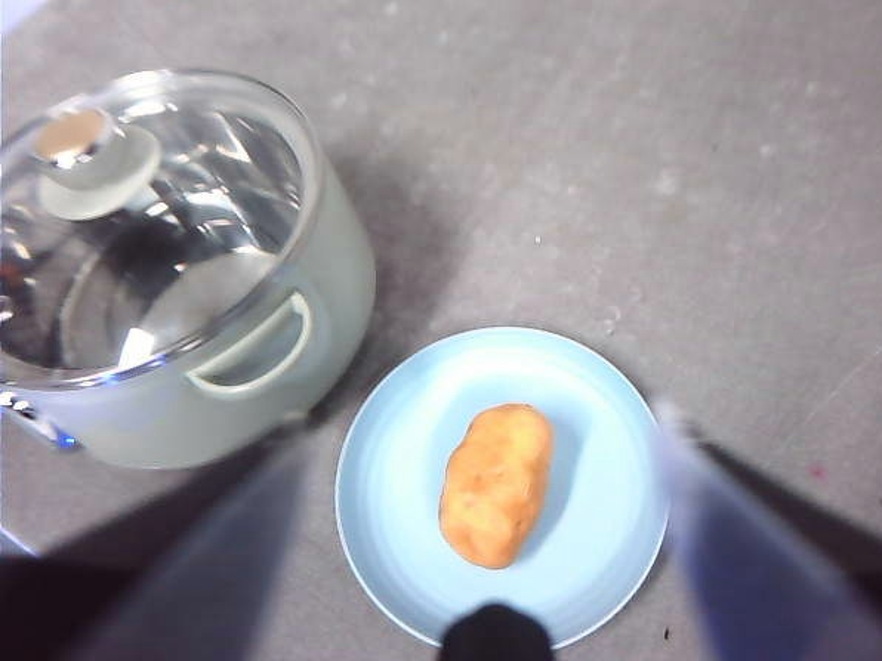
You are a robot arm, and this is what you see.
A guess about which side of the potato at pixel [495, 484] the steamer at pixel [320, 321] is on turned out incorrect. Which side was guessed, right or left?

right

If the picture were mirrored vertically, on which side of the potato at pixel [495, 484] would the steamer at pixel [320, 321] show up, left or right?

left

